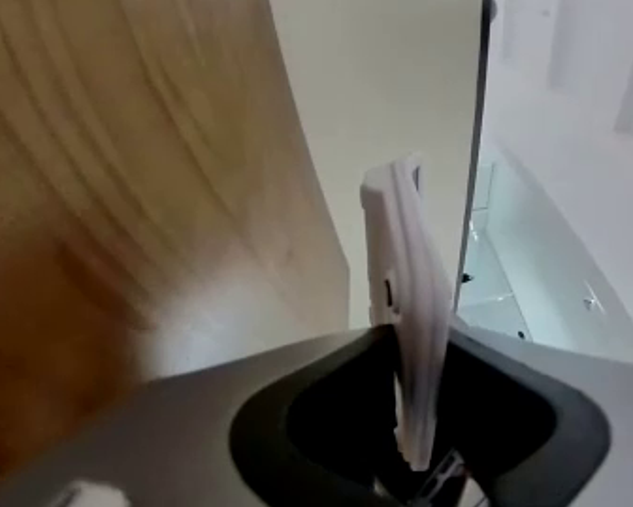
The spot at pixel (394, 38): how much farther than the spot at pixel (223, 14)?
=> 0.076 meters
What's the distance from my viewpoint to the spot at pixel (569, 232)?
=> 1.536 meters
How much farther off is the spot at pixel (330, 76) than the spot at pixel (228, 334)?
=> 0.111 meters
